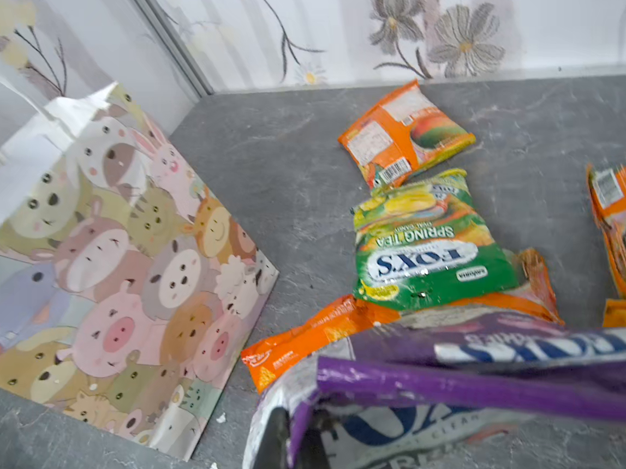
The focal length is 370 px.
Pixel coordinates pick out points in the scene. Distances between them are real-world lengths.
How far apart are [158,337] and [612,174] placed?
16.27 inches

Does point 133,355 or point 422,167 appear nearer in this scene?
point 133,355

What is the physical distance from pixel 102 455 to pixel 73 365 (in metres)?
0.223

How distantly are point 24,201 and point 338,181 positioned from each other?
14.59 inches

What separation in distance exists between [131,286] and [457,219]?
11.73 inches

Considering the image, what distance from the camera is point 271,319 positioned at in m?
0.430

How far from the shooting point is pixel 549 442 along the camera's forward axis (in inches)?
11.08

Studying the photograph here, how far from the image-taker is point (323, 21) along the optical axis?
0.606 meters

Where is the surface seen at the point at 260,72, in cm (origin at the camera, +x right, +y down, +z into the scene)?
(-11.1, -32.2, 76.2)

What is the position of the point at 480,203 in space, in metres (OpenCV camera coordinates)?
(0.178, -0.032, 0.410)

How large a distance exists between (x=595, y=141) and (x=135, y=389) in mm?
496

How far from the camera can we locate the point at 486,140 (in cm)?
45.3

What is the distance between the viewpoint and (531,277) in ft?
1.082

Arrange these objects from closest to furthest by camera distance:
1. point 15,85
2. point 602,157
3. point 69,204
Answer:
point 69,204 < point 602,157 < point 15,85

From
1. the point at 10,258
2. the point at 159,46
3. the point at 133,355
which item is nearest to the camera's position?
the point at 10,258

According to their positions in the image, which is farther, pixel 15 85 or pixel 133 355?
pixel 15 85

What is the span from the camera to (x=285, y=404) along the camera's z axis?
0.087m

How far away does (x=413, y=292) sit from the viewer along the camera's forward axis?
1.111 ft

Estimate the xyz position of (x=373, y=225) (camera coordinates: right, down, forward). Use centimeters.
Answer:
(6.2, -1.0, 39.5)

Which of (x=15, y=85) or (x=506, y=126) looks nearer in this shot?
(x=506, y=126)

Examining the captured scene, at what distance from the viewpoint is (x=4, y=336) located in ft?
0.734

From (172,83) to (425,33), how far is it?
569 mm

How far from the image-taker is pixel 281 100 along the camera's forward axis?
2.287 ft
